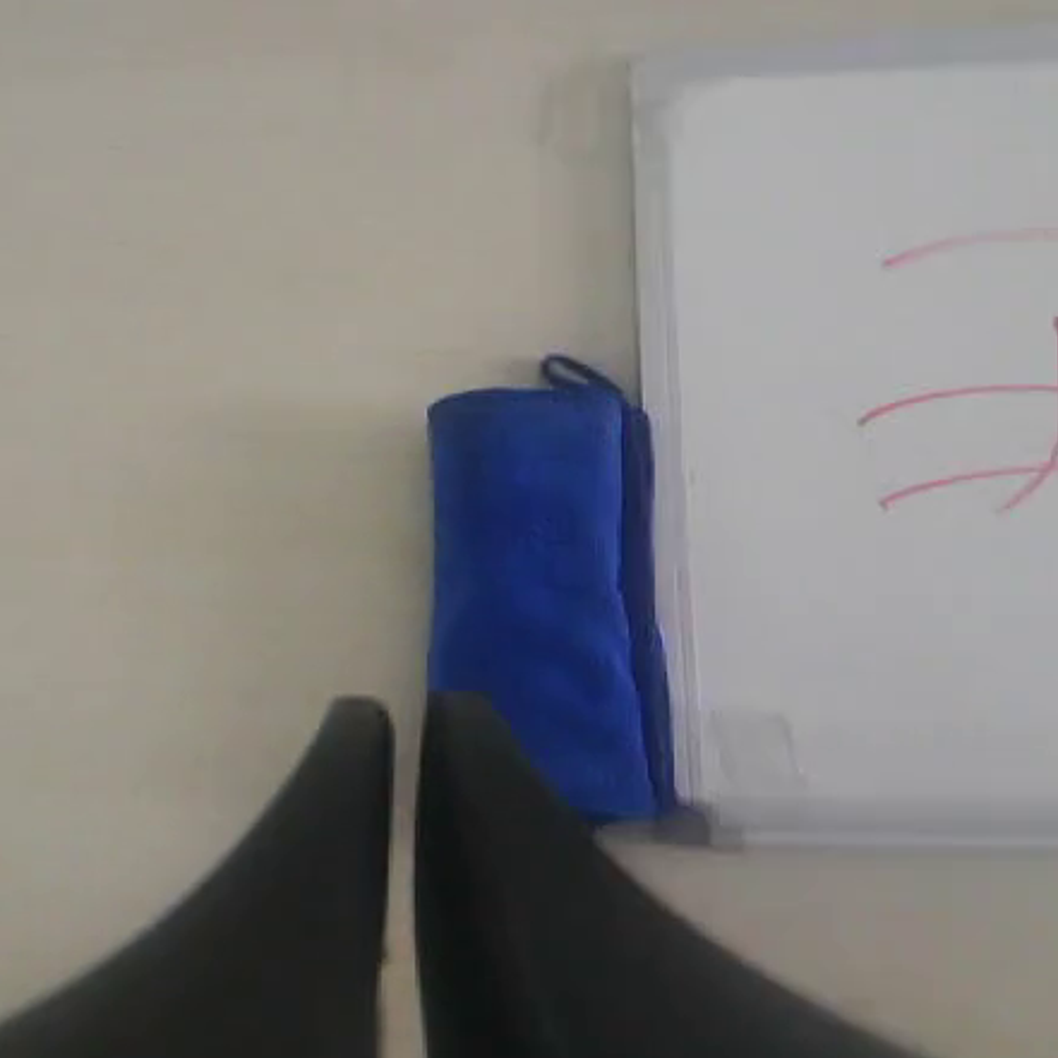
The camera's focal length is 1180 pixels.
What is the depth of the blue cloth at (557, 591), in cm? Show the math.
True span ≈ 7.4 cm
Edges: (433, 601), (653, 584)
Span in pixels = √((653 − 433)² + (601 − 584)²) = 221 px
Depth = focal length × true span / span in pixels = 1180 × 7.4 / 221 = 39.5 cm
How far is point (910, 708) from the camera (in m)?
0.395
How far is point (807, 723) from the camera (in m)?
0.397
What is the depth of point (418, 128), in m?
0.475
